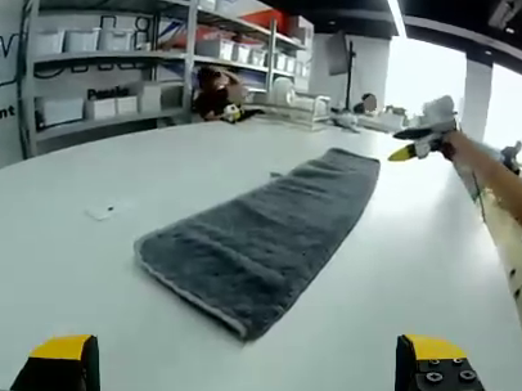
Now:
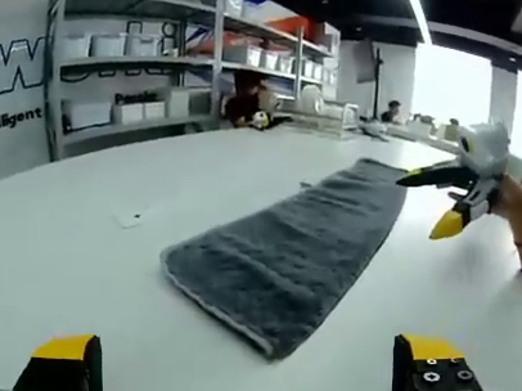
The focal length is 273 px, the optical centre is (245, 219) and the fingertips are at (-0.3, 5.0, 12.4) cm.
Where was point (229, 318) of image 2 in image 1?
[202, 302]
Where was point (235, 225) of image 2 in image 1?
[207, 214]
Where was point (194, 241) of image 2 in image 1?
[167, 230]
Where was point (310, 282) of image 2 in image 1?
[280, 266]
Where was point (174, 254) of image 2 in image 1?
[147, 243]
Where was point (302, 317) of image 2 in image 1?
[273, 298]
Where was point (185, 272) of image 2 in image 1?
[159, 260]
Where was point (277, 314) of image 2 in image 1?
[249, 297]
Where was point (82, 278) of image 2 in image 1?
[60, 272]
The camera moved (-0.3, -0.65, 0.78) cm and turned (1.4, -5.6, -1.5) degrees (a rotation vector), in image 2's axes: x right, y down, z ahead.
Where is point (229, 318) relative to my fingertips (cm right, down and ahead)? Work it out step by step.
In image 1: (202, 302)
Lens distortion: too large to triangulate
Depth by eye ≈ 21.9 cm
Right of the camera ≈ -1.3 cm
Down from the camera ≈ 8.3 cm
Offset = (right, down, depth) - fingertips = (-1.3, 8.3, 21.9) - (-0.3, 5.0, 12.4) = (-1.0, 3.3, 9.5) cm
If I closed now, would that point be between the fingertips? no
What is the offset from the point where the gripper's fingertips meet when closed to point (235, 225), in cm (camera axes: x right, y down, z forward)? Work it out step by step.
In image 1: (207, 214)
Lens distortion: small
Corrected for the turn = (207, 214) rotated by (-1.4, 5.6, 1.5) degrees = (234, 220)
Parallax in y = 220 - 225 = -5 px, too small to triangulate
Depth by eye ≈ 36.6 cm
Right of the camera = (x - centre x) · depth / focal length = (235 - 245) · 36.6 / 273 = -1.3 cm
Down from the camera = (y - centre y) · depth / focal length = (225 - 219) · 36.6 / 273 = 0.8 cm
Offset = (right, down, depth) - fingertips = (-1.3, 0.8, 36.6) - (-0.3, 5.0, 12.4) = (-1.0, -4.2, 24.2) cm
If I closed now, would that point be between the fingertips? no
